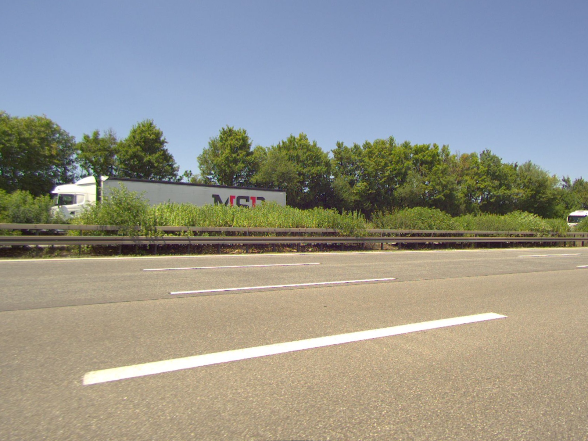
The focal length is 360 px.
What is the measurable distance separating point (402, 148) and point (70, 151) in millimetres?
44314

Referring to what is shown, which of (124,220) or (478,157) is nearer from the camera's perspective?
(124,220)

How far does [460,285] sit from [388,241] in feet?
44.8

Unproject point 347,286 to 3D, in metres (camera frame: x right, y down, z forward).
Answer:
(1.22, 1.45, 8.26)

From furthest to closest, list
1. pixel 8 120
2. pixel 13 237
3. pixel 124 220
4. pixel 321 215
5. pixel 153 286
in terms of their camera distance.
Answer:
pixel 8 120, pixel 321 215, pixel 124 220, pixel 13 237, pixel 153 286

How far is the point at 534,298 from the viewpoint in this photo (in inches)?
296

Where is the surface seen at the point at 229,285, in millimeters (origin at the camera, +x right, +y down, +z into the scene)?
(-1440, 1386, 8044)

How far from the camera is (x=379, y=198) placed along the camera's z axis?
5210 cm

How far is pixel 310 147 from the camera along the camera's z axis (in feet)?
147

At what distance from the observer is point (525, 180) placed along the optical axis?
211 feet

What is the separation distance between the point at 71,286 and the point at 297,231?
12395mm

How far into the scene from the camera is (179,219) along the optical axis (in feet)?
51.0

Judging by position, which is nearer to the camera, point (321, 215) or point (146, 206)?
point (146, 206)

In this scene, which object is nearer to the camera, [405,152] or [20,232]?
[20,232]

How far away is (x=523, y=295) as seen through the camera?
766 centimetres

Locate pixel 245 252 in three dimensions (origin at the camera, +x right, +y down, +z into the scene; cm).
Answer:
(-208, 132, 1545)

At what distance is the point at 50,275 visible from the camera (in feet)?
28.8

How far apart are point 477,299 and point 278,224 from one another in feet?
40.1

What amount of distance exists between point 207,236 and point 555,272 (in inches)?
509

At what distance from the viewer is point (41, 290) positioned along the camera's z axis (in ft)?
23.4

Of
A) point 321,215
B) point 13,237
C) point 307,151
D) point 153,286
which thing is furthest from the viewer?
point 307,151

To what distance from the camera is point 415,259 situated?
1423 centimetres

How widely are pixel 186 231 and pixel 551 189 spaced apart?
7149 cm
